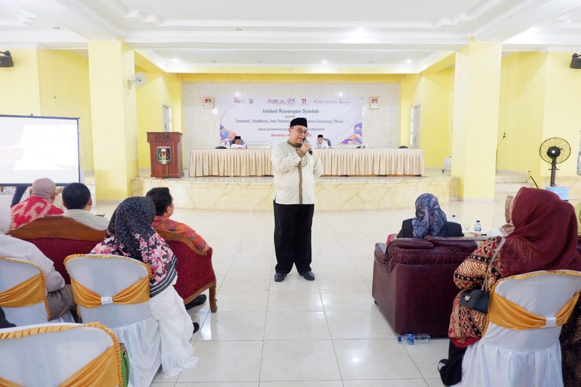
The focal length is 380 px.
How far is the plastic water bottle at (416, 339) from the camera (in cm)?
240.0
